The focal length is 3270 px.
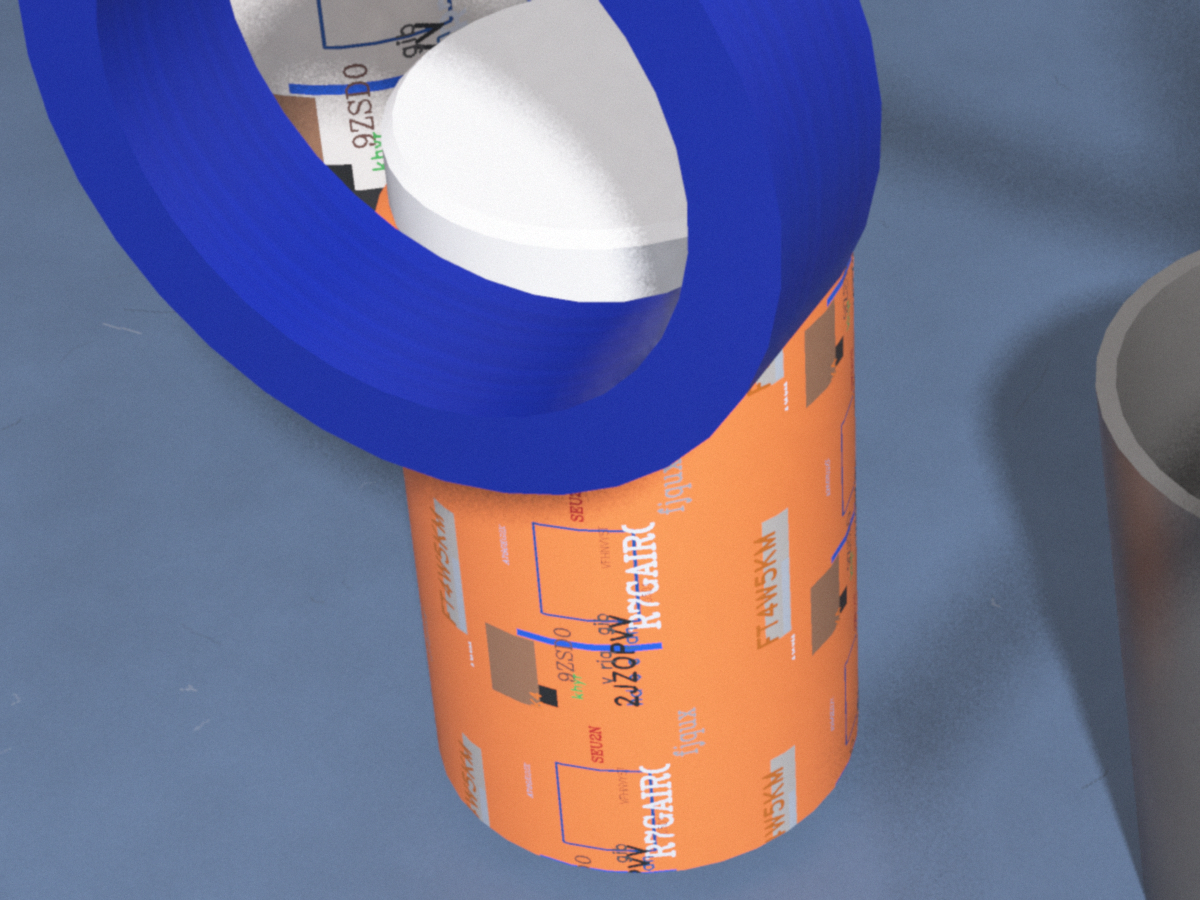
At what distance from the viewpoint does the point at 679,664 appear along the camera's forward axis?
20.74 inches

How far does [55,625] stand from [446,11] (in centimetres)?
14.1

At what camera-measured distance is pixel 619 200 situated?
0.482 metres

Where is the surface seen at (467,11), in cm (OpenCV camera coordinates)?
(-2.6, -8.6, 64.2)

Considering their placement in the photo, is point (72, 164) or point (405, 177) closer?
point (72, 164)

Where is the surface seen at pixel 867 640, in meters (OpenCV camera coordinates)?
(0.050, 0.035, 0.607)

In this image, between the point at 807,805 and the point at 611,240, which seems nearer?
the point at 611,240

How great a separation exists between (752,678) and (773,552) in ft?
0.083

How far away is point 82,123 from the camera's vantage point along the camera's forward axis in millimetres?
382

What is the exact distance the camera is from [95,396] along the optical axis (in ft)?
2.218

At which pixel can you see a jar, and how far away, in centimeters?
(663,590), 51.6 centimeters

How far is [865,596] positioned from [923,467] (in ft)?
0.128

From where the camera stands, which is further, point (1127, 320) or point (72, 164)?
point (1127, 320)

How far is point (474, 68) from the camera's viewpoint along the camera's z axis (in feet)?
1.677

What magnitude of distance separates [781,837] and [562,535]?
0.089 metres

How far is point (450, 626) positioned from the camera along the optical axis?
0.542 metres

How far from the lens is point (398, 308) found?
1.294 ft

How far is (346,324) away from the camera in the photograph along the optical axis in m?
0.391
